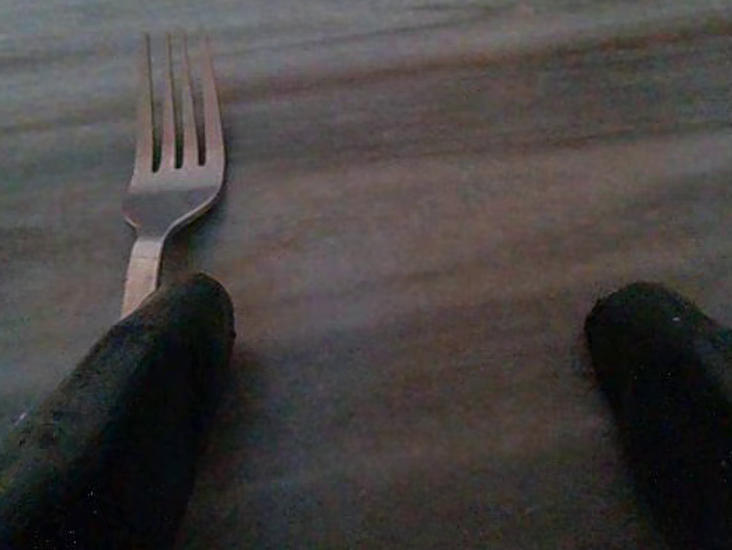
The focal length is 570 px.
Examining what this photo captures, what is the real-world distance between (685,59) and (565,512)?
0.365 feet

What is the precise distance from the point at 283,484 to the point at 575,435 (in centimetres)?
4.5

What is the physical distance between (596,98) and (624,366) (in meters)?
0.068

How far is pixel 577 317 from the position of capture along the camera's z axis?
10.0 cm

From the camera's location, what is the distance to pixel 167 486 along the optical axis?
0.251ft

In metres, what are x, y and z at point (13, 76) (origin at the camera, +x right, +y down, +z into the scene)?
(-0.092, -0.052, 0.147)

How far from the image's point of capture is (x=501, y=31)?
14.6cm

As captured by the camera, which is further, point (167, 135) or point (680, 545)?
point (167, 135)

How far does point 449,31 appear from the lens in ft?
0.481

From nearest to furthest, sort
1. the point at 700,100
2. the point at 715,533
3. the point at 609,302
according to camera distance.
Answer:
the point at 715,533 < the point at 609,302 < the point at 700,100

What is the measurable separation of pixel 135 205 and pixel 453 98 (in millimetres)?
75

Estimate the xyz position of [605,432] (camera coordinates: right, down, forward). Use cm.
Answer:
(3.6, 2.4, 8.5)

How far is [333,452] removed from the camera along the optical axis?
0.288 feet

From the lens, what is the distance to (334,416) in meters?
0.091

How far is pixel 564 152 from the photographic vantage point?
120 millimetres

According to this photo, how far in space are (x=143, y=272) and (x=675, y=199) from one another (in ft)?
0.339

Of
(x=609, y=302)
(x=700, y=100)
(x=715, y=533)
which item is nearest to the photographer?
(x=715, y=533)

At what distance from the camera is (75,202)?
4.73 inches

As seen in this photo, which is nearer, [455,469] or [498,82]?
[455,469]

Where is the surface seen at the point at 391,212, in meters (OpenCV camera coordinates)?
(0.005, -0.013, 0.114)

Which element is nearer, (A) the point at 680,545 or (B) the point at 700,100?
(A) the point at 680,545

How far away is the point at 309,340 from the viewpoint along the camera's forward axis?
3.93 inches

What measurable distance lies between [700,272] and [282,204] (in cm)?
8.0
